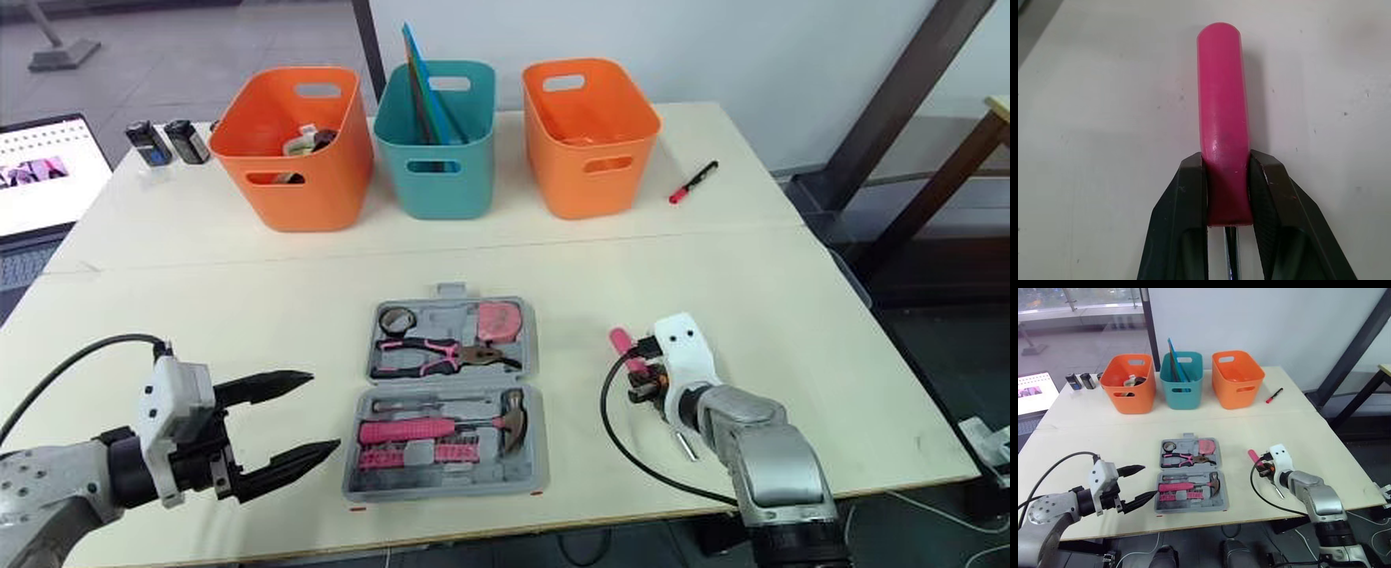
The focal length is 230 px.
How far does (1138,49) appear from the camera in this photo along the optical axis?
114 mm

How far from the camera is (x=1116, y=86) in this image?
0.109m

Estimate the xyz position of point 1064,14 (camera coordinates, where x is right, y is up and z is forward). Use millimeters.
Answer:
(-75, 67, 120)

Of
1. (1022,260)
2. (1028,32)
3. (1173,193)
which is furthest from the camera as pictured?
(1028,32)

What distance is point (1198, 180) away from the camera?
2.85 inches

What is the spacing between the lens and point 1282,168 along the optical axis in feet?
0.252

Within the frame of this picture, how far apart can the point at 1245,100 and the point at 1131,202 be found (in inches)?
2.52

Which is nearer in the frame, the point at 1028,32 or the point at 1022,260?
the point at 1022,260

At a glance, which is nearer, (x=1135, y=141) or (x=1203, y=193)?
(x=1203, y=193)

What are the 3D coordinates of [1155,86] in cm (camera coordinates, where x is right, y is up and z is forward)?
(-2.4, 2.6, 10.8)

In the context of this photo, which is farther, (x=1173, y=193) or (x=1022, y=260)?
(x=1022, y=260)

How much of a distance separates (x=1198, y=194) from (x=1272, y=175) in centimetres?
2.5

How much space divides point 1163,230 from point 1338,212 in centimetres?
7.1

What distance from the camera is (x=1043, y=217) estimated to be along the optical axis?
0.307ft

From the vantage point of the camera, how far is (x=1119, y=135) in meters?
0.102

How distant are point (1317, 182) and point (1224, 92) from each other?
5.4cm

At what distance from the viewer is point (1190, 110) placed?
0.104 meters

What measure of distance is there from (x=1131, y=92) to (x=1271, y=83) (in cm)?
6.7

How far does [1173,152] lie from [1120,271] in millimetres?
51

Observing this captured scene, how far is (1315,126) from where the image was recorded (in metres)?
0.105

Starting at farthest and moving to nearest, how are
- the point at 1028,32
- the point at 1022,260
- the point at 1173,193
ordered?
the point at 1028,32, the point at 1022,260, the point at 1173,193

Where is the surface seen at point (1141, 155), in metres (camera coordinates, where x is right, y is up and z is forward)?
(-0.028, -0.007, 0.100)

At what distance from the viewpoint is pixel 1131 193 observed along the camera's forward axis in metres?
0.095
